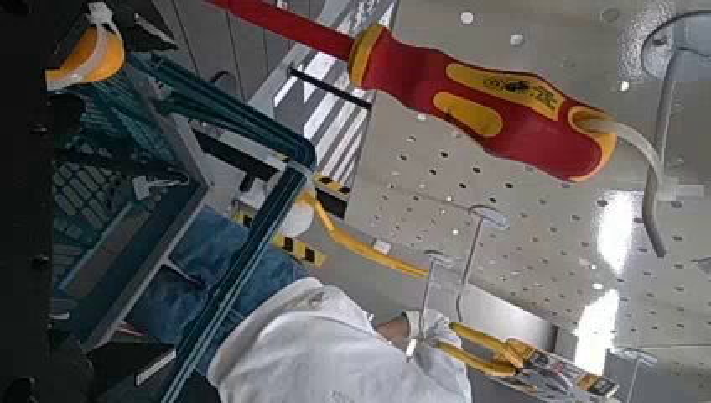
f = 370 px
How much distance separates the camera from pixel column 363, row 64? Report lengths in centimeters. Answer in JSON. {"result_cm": 13.5}
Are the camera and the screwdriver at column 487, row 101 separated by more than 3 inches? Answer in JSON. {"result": true}
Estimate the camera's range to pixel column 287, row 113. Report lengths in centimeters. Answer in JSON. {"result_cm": 255.0}
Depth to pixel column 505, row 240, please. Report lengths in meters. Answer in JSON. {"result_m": 0.367}
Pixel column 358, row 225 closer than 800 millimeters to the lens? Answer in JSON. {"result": true}
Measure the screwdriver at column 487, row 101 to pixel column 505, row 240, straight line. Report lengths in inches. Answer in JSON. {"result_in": 10.7}
